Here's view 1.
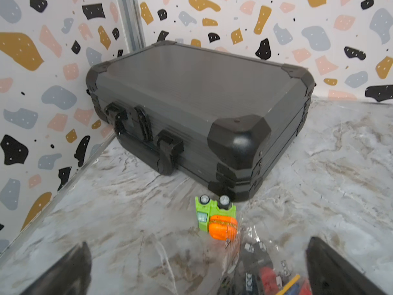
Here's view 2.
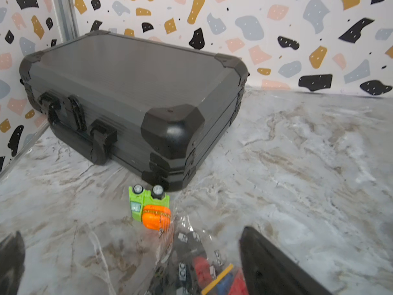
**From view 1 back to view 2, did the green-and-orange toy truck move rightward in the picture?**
No.

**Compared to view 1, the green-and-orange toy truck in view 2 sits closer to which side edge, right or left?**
Left.

